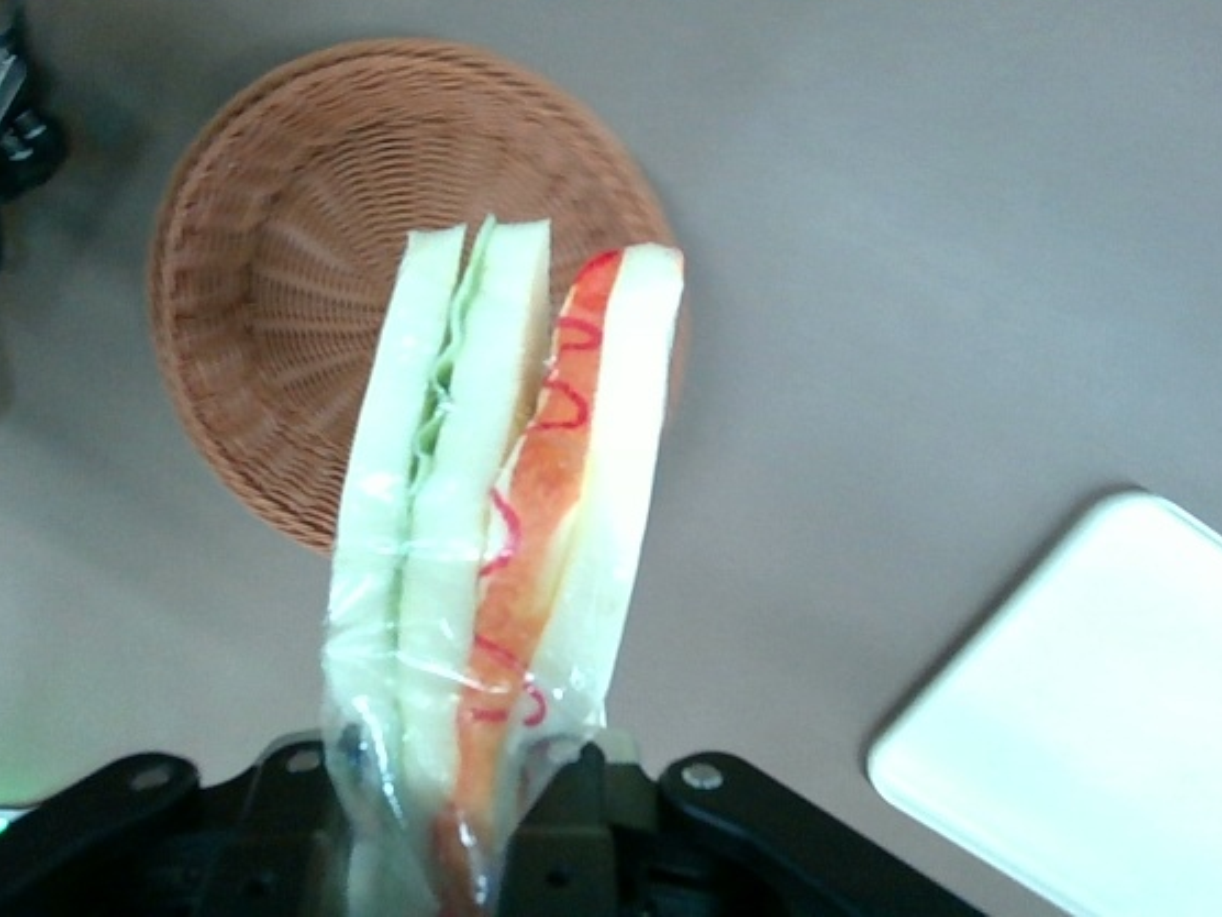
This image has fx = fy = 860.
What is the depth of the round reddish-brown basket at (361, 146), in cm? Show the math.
True span ≈ 27.3 cm
Opposite edges: (180, 414), (548, 83)
Apparent span = sqrt((548 - 180)^2 + (414 - 83)^2) = 495 px
Distance = focal length * true span / apparent span = 860 * 27.3 / 495 = 47.4 cm
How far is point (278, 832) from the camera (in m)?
0.091
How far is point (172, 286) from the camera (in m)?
0.462
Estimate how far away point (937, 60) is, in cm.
44.6
